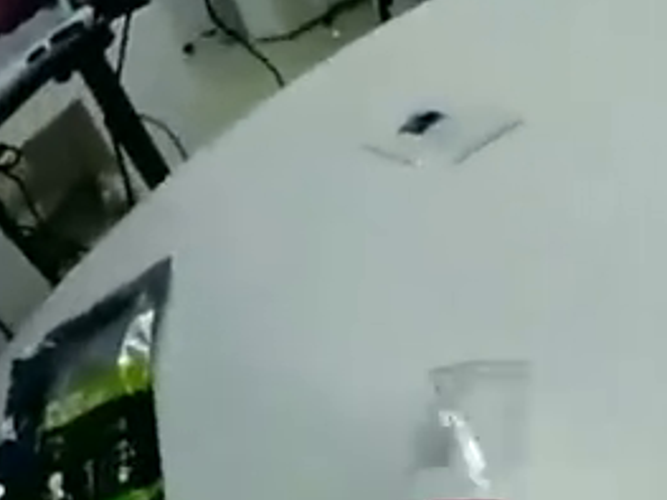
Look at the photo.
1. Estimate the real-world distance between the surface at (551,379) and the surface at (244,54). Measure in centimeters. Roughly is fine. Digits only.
337
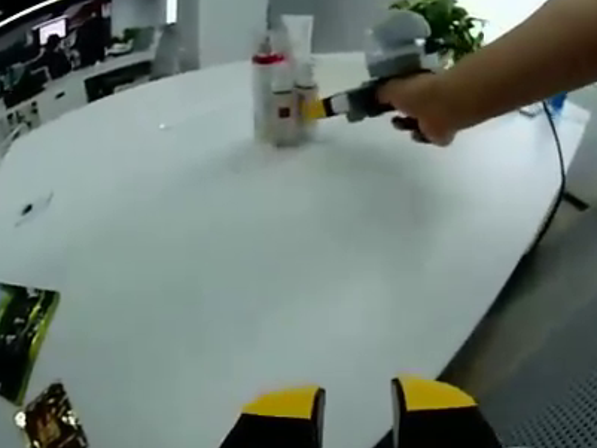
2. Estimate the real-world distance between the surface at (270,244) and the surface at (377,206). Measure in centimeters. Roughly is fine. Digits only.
12
